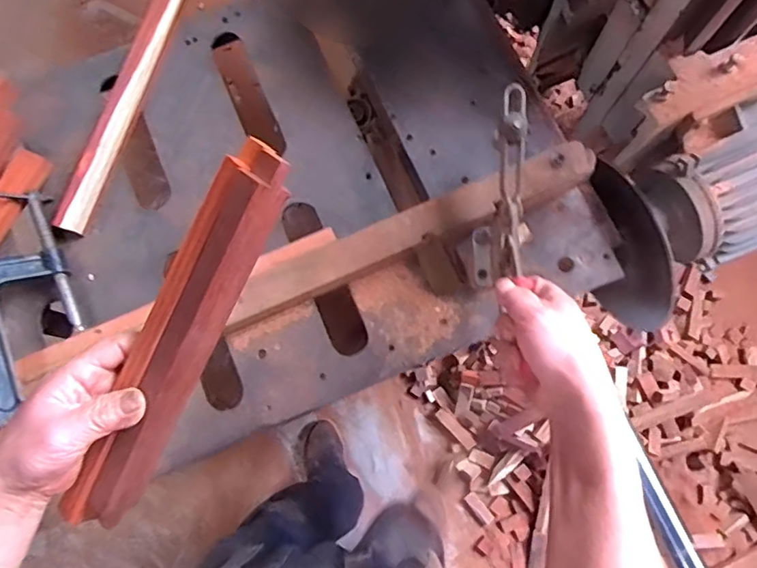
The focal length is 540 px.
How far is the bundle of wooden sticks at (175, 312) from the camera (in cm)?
38.4
